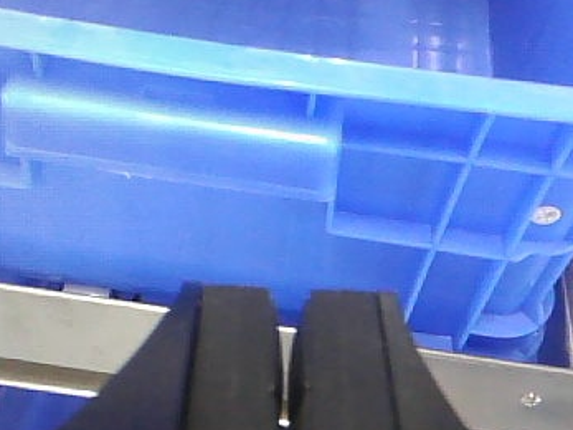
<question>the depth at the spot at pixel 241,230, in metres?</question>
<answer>About 0.315 metres.</answer>
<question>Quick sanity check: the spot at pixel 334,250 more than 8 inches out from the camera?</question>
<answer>Yes.</answer>
